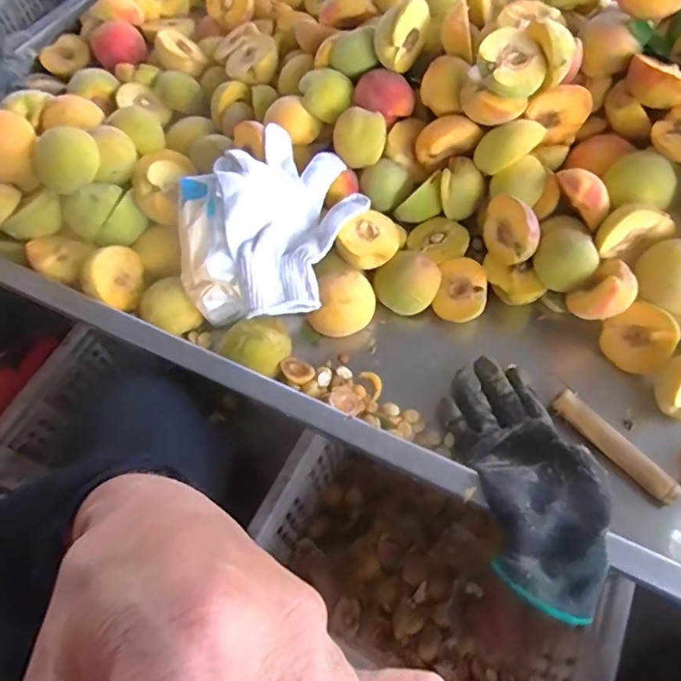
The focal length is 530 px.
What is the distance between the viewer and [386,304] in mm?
513

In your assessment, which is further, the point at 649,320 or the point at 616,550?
the point at 649,320

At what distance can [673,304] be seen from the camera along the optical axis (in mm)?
448

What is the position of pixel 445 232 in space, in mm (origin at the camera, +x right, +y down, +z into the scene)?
(107, -110, 525)

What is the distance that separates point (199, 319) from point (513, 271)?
301 millimetres

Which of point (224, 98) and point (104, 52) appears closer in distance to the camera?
point (224, 98)

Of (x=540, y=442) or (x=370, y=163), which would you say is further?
(x=370, y=163)

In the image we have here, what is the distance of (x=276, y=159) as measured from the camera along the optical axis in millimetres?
513

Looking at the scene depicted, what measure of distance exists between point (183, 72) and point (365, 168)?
30.1 cm

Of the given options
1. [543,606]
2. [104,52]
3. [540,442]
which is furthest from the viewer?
[104,52]

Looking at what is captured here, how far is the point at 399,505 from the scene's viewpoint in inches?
29.50

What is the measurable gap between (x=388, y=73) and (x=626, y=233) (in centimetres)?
28.2

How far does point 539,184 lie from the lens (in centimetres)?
48.8

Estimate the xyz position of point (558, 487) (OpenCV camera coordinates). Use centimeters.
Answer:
(16.1, 10.7, 39.7)

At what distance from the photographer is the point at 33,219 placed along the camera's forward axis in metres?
0.514

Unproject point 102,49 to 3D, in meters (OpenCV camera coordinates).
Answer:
(-0.308, -0.379, 0.669)

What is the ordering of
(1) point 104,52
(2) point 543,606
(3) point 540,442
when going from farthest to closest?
(1) point 104,52 > (3) point 540,442 > (2) point 543,606

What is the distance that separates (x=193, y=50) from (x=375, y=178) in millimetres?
324

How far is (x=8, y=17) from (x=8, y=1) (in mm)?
45

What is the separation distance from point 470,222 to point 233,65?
1.143 ft

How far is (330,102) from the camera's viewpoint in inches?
21.41

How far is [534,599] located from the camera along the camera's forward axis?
35.0 cm

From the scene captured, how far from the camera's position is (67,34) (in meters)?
0.691
